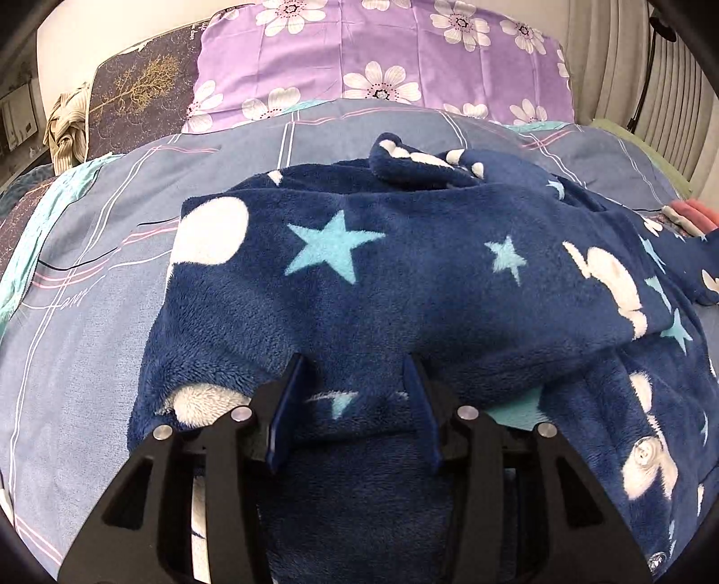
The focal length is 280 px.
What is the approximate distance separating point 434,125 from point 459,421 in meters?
0.495

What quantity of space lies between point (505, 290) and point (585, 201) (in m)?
0.201

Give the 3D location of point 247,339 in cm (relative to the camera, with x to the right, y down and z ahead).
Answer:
(-4.6, 2.0, 11.0)

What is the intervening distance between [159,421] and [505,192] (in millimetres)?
225

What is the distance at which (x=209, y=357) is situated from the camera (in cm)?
10.1

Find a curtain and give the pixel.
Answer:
(629,68)

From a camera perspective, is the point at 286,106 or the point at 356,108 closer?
the point at 356,108

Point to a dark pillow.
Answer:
(135, 99)

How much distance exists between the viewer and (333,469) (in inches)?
3.32

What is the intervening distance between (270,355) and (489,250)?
11.9 centimetres

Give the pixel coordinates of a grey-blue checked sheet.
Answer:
[90,315]

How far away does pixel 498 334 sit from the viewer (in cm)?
11.1

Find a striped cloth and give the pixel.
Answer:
[68,126]

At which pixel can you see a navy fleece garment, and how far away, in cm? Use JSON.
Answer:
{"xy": [405, 279], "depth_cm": 12.8}

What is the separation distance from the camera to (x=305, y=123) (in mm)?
443

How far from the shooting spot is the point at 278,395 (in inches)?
3.39

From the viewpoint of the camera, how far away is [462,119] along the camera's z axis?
0.467 metres

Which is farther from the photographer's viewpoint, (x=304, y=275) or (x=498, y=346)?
(x=304, y=275)

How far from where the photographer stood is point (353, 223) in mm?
150

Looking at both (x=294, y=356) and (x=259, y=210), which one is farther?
(x=259, y=210)

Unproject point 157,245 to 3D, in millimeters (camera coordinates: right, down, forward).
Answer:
(-174, -40, 194)

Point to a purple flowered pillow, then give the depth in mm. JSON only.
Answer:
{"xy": [360, 54], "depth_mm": 609}

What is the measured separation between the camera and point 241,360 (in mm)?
104
